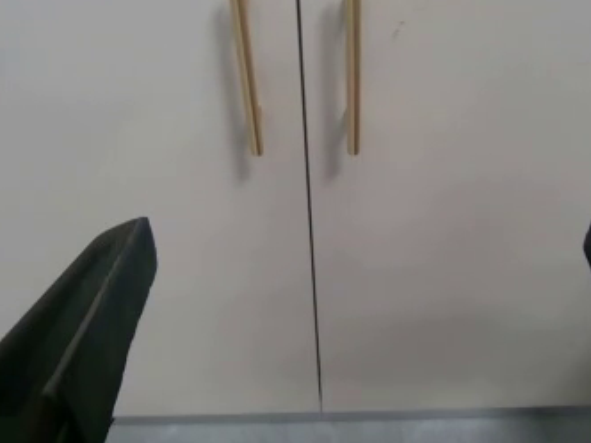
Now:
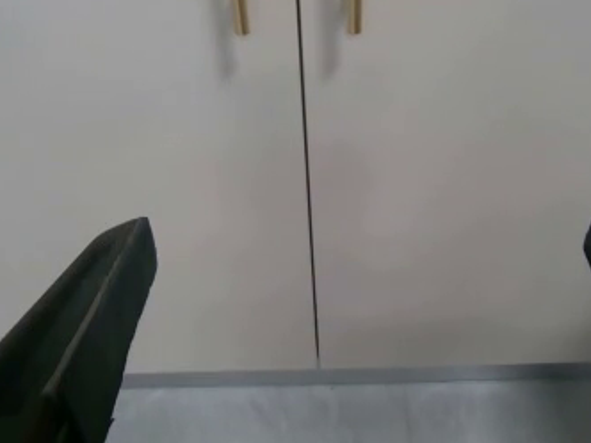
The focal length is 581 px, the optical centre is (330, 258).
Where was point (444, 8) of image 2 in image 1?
[431, 128]
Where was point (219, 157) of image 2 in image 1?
[235, 242]
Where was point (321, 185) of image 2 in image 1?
[324, 264]
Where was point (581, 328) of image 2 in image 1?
[560, 377]
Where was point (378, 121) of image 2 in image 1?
[375, 214]
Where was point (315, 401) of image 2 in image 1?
[318, 436]
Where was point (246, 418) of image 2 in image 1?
out of view
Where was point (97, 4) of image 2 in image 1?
[132, 127]
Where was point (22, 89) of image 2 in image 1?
[64, 190]
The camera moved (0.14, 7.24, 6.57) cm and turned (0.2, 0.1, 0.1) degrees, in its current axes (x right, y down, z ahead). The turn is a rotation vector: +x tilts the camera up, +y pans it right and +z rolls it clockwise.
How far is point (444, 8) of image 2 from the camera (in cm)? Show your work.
In image 1: (431, 128)
Lens distortion: small
With the camera's turn undone = (431, 128) rotated by (-0.2, -0.1, -0.1) degrees = (430, 130)
Shift in y = 130 − 8 = 122 px
Pixels from centre = 130 − 258 = -128 px
Depth = (focal length × move down − pixels from centre × move ahead) / shift = (581 × 7.24 − (-128) × 6.57) / 122 = (4206.44 − (-840.96)) / 122 = 5047.4 / 122 = 41.4 cm
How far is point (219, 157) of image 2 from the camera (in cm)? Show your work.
In image 1: (235, 242)
Lens distortion: small
With the camera's turn undone = (235, 242) rotated by (-0.2, -0.1, -0.1) degrees = (234, 244)
Shift in y = 244 − 157 = 87 px
Pixels from centre = 244 − 258 = -14 px
Depth = (focal length × move down − pixels from centre × move ahead) / shift = (581 × 7.24 − (-14) × 6.57) / 87 = (4206.44 − (-91.98)) / 87 = 4298.42 / 87 = 49.4 cm
